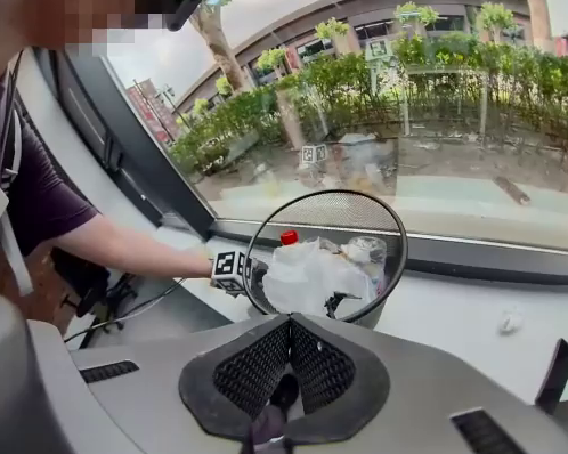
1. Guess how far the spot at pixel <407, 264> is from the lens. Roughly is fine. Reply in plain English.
The spot at pixel <407, 264> lies at roughly 0.34 m from the camera.
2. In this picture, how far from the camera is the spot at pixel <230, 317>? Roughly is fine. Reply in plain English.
From the viewpoint of this photo, the spot at pixel <230, 317> is 0.46 m away.
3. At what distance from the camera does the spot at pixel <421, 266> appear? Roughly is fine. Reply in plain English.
The z-distance from the camera to the spot at pixel <421, 266> is 0.33 m.
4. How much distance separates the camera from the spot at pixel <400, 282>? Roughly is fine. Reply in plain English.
Looking through the camera, the spot at pixel <400, 282> is about 0.34 m away.
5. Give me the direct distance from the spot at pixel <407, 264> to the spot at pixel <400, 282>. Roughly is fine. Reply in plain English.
The Euclidean distance from the spot at pixel <407, 264> to the spot at pixel <400, 282> measures 0.05 m.
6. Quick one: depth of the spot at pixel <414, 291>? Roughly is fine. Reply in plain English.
The estimated depth of the spot at pixel <414, 291> from the camera is 0.32 m.
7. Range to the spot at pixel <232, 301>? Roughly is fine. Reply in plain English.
From the lens, the spot at pixel <232, 301> is about 0.49 m away.
